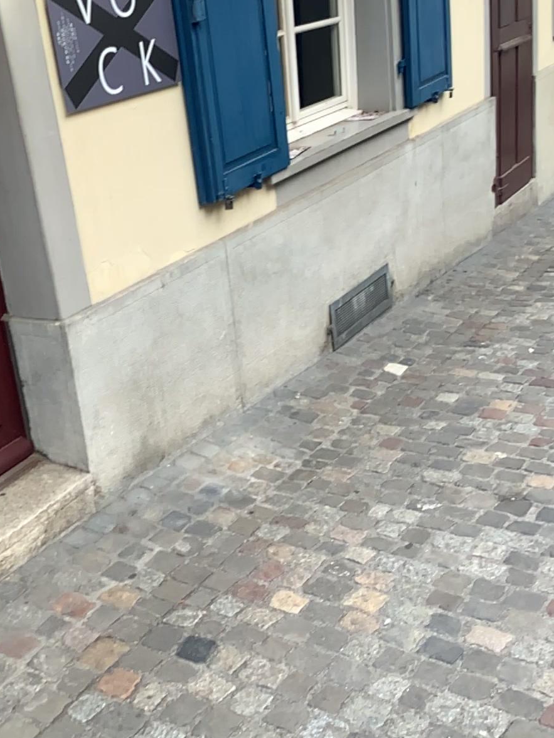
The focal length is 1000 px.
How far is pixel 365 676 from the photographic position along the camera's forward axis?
7.85 ft

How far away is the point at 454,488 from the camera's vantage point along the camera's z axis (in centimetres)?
332

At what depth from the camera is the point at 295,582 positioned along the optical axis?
9.21ft

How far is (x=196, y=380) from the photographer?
3667 millimetres

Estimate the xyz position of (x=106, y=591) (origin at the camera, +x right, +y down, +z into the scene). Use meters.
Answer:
(-0.47, 0.62, 2.78)

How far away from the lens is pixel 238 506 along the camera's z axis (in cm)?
323

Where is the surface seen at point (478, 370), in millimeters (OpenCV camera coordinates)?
(865, 6, 4365)

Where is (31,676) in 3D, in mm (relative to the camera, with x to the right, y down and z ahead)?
(-597, 746, 2434)

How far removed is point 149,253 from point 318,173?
1.31 m

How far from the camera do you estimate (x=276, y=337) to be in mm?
4158

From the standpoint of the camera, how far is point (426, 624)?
2582 mm

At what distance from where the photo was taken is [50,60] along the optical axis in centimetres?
284

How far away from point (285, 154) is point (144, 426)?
138 cm

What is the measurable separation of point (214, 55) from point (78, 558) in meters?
1.80

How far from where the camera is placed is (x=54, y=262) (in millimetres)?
2935
